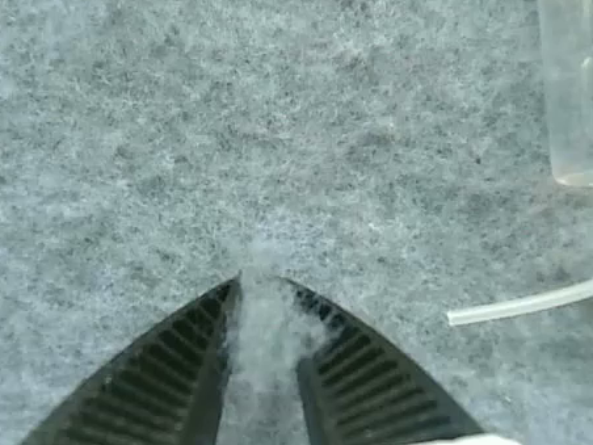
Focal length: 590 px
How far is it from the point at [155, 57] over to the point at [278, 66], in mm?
Estimated: 29 mm.
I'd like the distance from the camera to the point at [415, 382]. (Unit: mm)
Roughly 99 mm.
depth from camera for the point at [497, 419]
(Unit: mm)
The camera is 132 mm from the point at [497, 419].
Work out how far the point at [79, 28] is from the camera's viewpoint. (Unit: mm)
Roughly 136 mm from the viewpoint.
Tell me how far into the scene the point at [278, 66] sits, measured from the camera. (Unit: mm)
About 136 mm from the camera.
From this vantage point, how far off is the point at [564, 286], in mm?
I'd say 133 mm.
